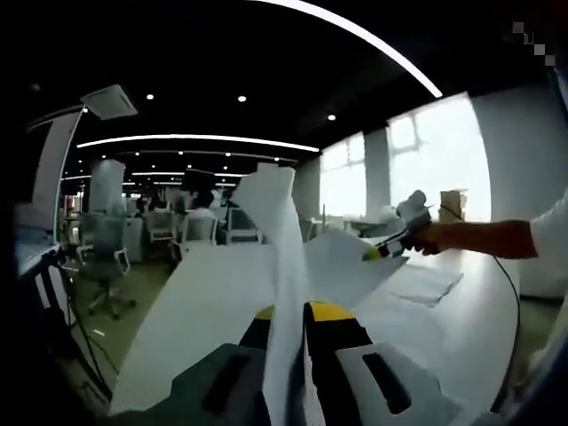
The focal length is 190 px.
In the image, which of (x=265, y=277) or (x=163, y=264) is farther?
(x=163, y=264)

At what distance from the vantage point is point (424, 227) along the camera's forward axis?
1.150 feet

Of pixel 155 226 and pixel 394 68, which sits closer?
pixel 394 68

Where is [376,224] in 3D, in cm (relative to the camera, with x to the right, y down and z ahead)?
(119.6, 17.6, 280.5)

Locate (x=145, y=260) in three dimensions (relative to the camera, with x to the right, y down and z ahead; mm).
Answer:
(-2852, 855, 2470)

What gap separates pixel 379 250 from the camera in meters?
0.397

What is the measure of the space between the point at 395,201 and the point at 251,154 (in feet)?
14.518

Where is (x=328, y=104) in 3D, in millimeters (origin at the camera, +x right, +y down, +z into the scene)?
(498, -1989, 2961)

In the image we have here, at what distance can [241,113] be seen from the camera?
3.250 meters

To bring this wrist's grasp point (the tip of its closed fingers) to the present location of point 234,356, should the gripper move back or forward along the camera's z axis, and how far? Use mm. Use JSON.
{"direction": "back", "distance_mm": 61}

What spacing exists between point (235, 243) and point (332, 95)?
2.782m

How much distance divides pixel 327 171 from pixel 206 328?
483.9 cm

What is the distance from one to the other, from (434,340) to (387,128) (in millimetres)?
3549

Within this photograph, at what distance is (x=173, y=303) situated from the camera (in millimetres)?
309

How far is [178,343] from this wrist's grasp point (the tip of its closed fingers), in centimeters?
25.0

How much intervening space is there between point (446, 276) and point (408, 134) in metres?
2.942

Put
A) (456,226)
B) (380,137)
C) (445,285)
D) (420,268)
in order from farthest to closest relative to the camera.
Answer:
(380,137)
(420,268)
(445,285)
(456,226)

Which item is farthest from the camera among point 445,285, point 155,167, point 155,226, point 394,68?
point 155,167

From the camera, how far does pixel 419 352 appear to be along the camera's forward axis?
0.588ft

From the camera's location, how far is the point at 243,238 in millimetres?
2422

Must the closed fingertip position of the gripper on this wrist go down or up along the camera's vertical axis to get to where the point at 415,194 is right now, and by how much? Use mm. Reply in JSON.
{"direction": "up", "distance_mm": 93}

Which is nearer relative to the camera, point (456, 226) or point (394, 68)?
point (456, 226)

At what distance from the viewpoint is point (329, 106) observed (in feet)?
9.892

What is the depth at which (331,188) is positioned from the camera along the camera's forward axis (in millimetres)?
4673

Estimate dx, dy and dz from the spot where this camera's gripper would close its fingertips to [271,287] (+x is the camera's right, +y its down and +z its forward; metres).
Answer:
(-0.079, 0.150, 0.350)

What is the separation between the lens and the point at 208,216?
1965 mm

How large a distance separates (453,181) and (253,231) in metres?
2.859
